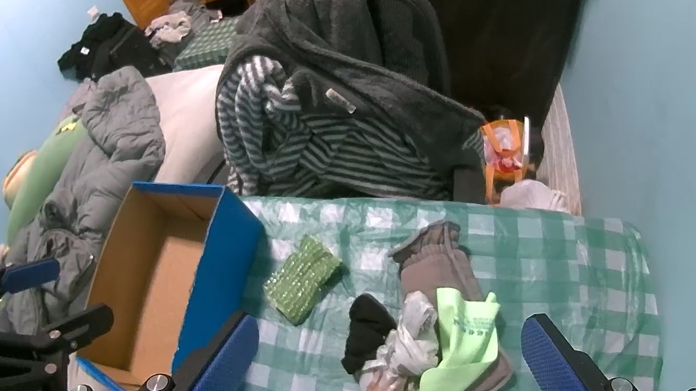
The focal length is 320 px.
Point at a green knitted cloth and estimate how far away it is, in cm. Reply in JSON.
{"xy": [293, 288], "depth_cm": 40.2}
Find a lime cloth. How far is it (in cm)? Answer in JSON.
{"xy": [468, 337], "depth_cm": 32.0}
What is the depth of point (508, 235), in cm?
41.8
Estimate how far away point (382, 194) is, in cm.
67.0
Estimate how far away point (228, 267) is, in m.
0.384
